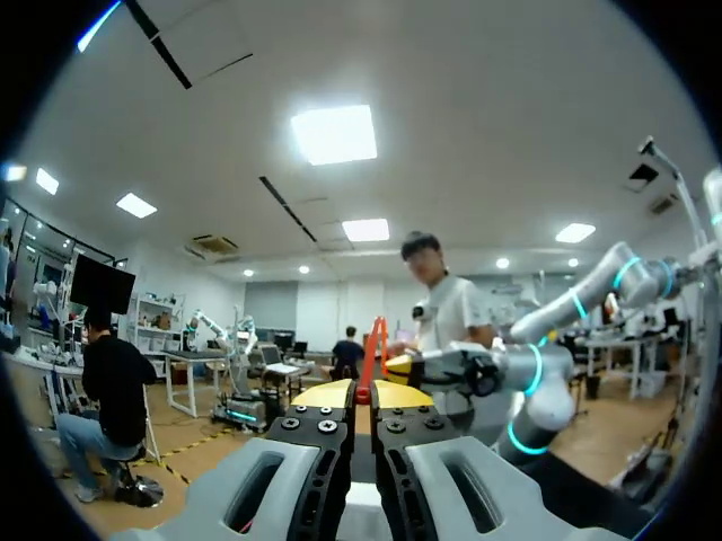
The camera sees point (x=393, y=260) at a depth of four hundred forty-three centimetres.
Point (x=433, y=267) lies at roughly ninety-six centimetres from the camera.
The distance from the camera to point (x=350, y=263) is four hundred forty-six centimetres.
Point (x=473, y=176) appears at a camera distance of two hundred thirteen centimetres.
